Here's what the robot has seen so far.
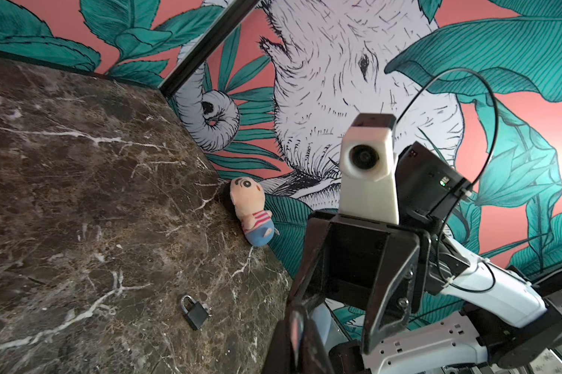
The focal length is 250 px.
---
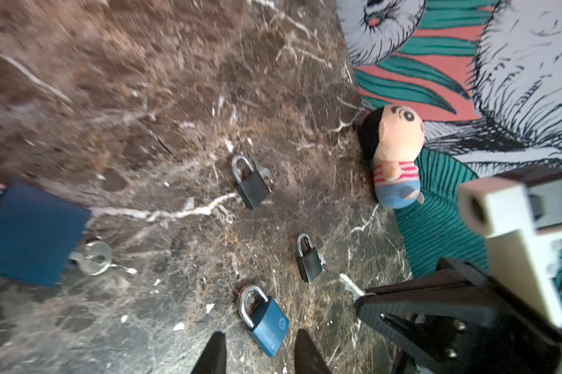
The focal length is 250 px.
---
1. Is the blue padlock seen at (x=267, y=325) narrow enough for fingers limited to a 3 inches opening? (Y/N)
Y
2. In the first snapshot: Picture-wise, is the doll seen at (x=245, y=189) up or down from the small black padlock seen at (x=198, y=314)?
Up
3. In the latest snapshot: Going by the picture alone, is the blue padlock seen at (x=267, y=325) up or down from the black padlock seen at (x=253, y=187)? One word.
Down
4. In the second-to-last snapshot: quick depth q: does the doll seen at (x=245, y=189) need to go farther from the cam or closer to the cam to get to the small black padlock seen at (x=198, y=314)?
Closer
